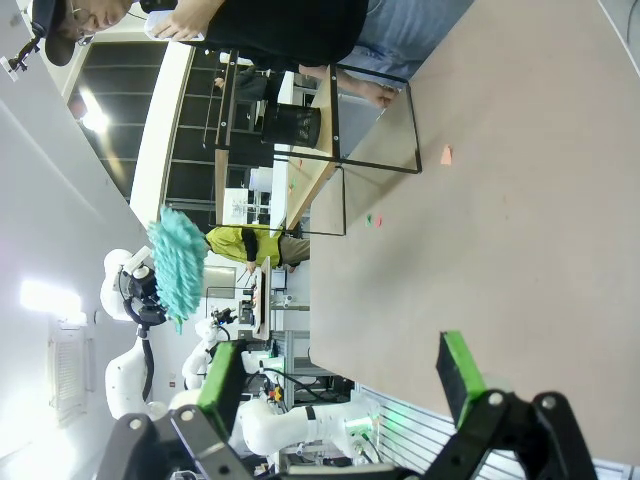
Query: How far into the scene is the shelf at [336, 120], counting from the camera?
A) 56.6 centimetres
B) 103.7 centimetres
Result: A
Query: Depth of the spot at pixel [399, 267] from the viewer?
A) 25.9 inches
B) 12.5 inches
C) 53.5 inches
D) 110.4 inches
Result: A
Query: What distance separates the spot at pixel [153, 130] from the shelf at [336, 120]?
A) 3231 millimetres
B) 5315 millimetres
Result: B
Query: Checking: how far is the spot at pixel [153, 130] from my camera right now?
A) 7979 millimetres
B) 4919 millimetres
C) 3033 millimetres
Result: B
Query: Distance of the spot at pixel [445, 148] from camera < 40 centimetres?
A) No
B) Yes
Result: A
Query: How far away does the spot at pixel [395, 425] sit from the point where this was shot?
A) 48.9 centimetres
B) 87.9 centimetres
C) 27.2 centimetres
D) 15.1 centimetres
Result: B
